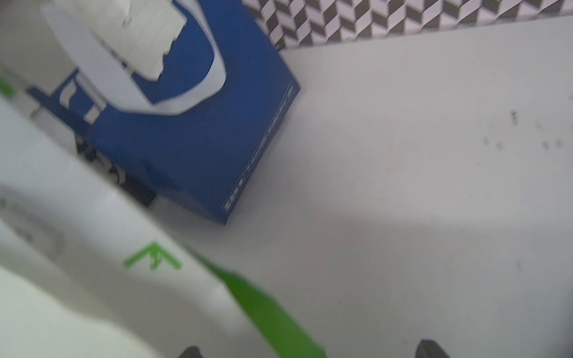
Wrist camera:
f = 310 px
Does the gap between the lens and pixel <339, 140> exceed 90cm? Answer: No.
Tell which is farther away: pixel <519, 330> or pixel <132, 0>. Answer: pixel <132, 0>
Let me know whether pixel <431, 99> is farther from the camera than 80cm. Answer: No.
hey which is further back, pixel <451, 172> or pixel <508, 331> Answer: pixel <451, 172>
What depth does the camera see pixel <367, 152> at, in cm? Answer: 34.9
